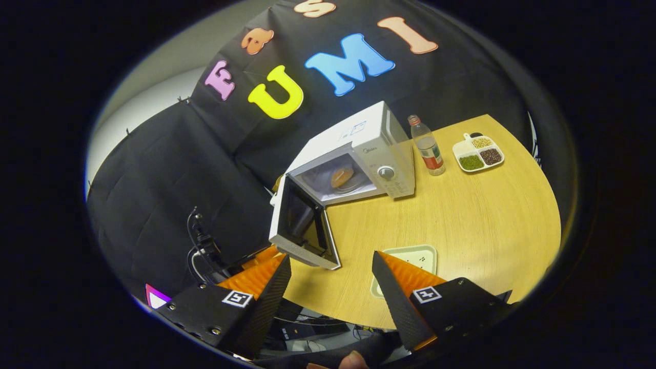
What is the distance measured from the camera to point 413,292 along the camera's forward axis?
66 mm

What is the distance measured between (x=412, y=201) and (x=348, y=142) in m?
0.27

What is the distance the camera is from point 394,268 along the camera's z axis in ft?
0.34

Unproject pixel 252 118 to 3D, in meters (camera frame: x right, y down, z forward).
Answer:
(-0.468, -0.480, 0.835)

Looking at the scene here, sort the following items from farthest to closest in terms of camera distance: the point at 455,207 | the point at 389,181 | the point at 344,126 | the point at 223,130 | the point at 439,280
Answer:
the point at 223,130 > the point at 344,126 > the point at 389,181 > the point at 455,207 > the point at 439,280

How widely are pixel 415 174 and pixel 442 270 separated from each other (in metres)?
0.37

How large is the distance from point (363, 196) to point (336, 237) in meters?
0.19

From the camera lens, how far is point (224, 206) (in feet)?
3.79

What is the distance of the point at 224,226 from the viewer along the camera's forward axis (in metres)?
1.18

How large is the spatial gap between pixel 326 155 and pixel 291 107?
46.9 centimetres

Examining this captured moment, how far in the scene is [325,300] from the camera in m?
0.37

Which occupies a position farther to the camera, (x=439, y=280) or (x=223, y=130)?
(x=223, y=130)

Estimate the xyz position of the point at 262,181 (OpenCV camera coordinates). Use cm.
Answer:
(-50.3, -5.5, 115.6)

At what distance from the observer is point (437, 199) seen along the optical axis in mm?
386

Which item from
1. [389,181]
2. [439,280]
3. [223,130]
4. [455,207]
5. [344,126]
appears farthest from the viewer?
[223,130]

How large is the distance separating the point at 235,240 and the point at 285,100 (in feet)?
4.17

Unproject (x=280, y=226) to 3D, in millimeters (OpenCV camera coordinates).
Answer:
(-117, 104, 372)

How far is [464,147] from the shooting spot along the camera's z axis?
39.0 cm

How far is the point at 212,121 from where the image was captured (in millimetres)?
827

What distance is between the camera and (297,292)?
0.45m

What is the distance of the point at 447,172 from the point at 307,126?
27.20 inches

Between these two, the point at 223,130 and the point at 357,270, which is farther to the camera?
the point at 223,130

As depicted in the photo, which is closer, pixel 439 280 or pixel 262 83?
pixel 439 280
